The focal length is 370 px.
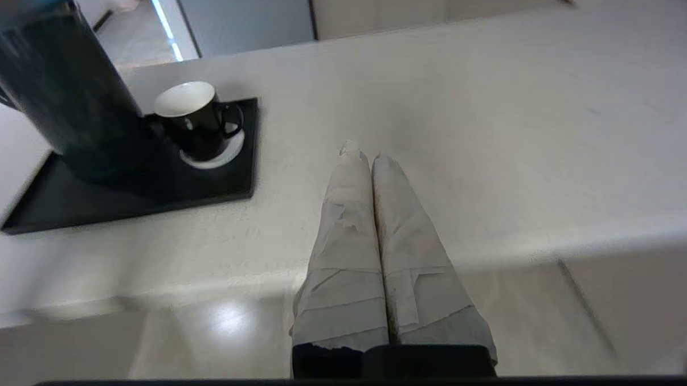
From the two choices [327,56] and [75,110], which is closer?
[75,110]

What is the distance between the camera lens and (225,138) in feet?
1.820

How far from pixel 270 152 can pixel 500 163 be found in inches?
13.22

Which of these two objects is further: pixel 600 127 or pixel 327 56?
pixel 327 56

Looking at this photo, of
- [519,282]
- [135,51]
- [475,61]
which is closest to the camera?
[475,61]

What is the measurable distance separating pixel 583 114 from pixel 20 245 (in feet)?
2.749

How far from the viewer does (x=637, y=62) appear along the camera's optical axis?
2.105 feet

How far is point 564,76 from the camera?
634mm

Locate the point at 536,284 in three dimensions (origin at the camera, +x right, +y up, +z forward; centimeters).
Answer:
(63.2, -30.2, 119.3)

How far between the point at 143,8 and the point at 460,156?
3.961 metres

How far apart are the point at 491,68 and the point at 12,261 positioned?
2.619 ft

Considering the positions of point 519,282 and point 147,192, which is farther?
point 519,282

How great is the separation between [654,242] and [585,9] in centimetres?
60.8

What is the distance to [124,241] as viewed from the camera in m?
0.475

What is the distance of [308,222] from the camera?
470mm

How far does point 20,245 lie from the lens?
18.77 inches

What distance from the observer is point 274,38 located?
170.7 centimetres

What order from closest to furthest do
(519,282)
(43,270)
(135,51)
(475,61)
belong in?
(43,270)
(475,61)
(519,282)
(135,51)

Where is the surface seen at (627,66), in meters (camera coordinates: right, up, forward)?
(0.500, 0.222, 0.637)

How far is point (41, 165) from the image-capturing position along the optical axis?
1.830 ft

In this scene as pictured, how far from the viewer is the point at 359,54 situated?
0.741 meters

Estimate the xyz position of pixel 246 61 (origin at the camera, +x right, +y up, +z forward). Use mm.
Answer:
(-202, 276, 754)

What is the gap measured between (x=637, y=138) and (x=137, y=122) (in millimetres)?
753
